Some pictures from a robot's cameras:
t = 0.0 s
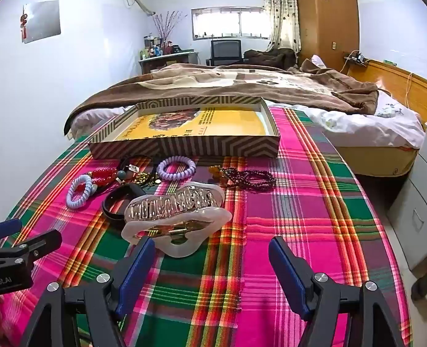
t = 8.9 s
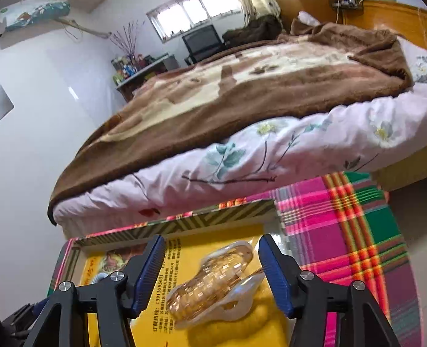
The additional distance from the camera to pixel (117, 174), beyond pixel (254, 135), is 4.9 inches.
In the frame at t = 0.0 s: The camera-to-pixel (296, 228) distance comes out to 6.7 inches.
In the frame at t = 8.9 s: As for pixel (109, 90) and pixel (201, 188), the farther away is pixel (109, 90).
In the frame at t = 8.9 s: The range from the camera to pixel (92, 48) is 65.2 inches.
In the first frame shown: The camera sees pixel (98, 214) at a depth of 7.7 inches.
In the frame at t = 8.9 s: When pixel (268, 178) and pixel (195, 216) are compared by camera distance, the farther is pixel (268, 178).
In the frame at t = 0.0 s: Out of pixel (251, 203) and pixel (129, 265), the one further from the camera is pixel (251, 203).
